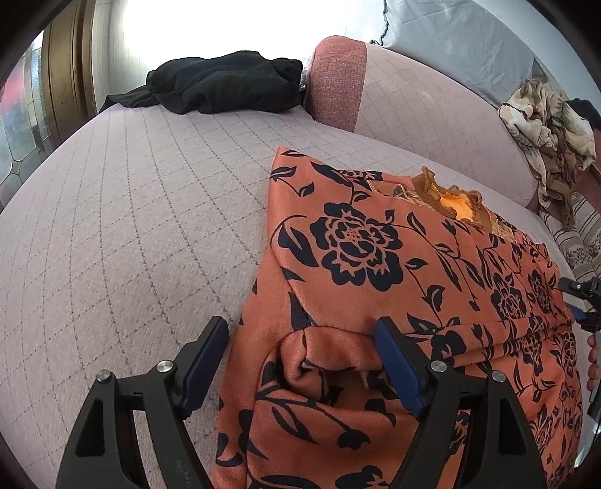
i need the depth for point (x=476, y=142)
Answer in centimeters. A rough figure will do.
Point (x=476, y=142) sits about 37 centimeters away.

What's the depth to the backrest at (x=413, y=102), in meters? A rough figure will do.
0.35 meters or so.

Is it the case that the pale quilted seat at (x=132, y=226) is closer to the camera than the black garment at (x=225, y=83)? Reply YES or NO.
YES

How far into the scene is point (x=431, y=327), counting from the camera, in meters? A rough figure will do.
That's 0.12 meters.

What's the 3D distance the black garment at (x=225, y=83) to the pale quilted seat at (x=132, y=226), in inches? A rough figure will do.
Roughly 11 inches in a straight line.

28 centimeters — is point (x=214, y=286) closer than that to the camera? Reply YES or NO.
YES

